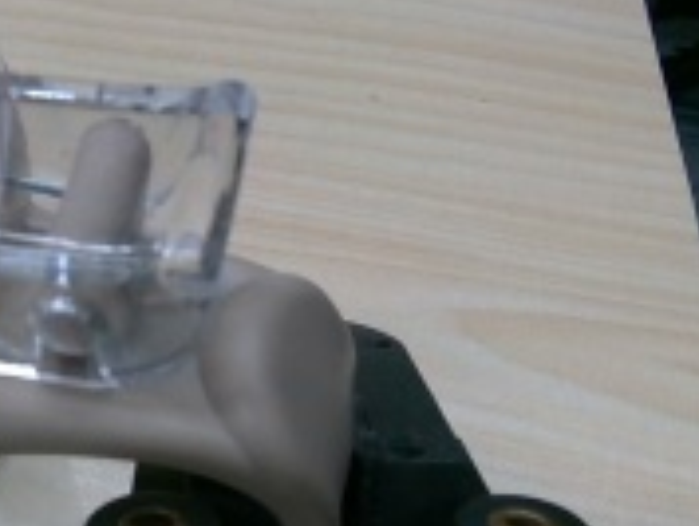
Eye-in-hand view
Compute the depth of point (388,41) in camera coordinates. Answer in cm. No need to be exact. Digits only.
25

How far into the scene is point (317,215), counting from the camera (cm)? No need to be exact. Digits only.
20

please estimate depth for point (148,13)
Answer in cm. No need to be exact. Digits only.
24

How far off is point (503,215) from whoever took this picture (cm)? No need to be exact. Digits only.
21

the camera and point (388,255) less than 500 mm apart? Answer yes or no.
Yes

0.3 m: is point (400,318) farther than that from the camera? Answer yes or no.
No

